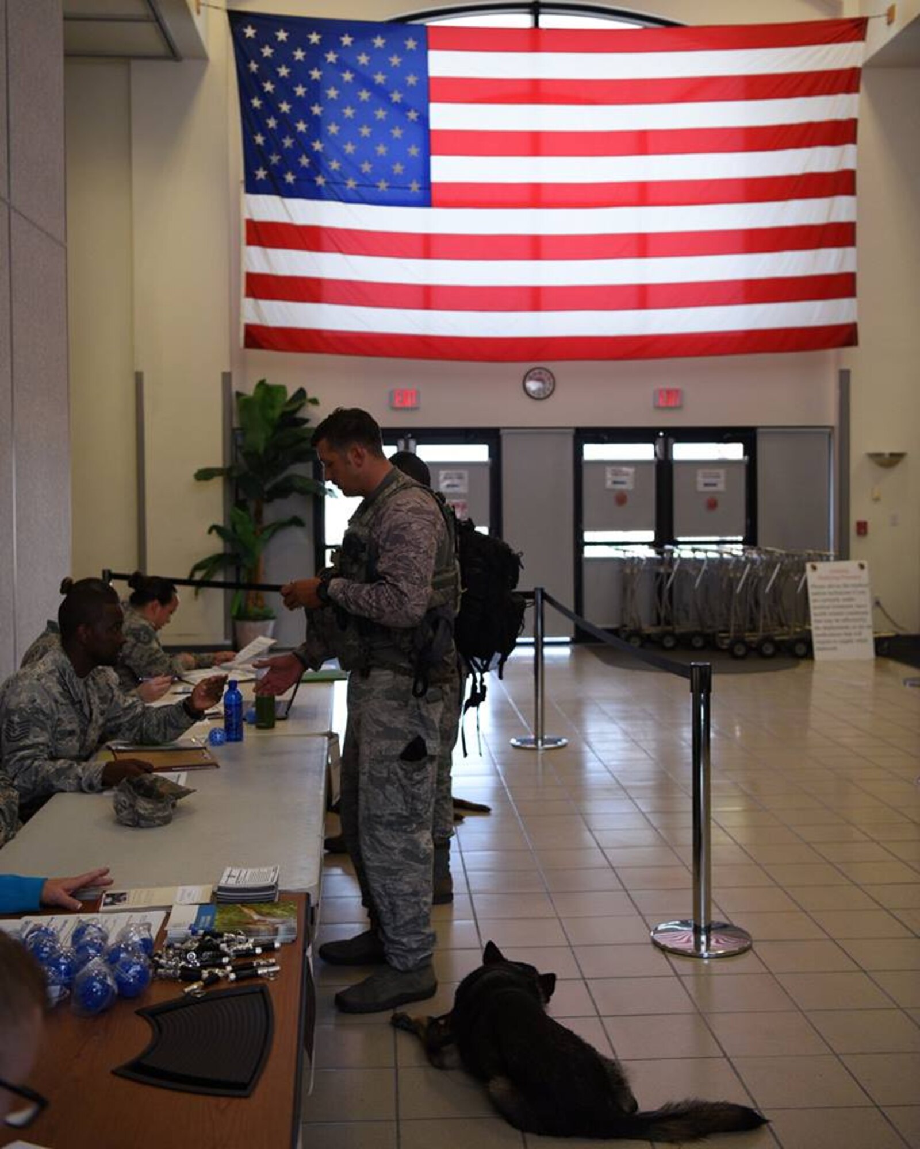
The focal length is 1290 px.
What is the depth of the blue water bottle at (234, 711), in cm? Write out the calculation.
Endpoints: (232, 679), (234, 742)
Physical span ≈ 21.1 cm
Apparent span = √((234 − 232)² + (742 − 679)²) = 63 px
Distance = focal length × physical span / apparent span = 1290 × 21.1 / 63 = 432.0 cm
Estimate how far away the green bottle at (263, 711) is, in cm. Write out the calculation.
Endpoints: (265, 695), (265, 730)
Physical span ≈ 12.1 cm
Apparent span = 730 − 695 = 35 px
Distance = focal length × physical span / apparent span = 1290 × 12.1 / 35 = 446.0 cm
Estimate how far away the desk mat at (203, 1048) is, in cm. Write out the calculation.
Endpoints: (113, 1070), (264, 1070)
Physical span ≈ 23.5 cm
Apparent span = 264 − 113 = 151 px
Distance = focal length × physical span / apparent span = 1290 × 23.5 / 151 = 200.8 cm
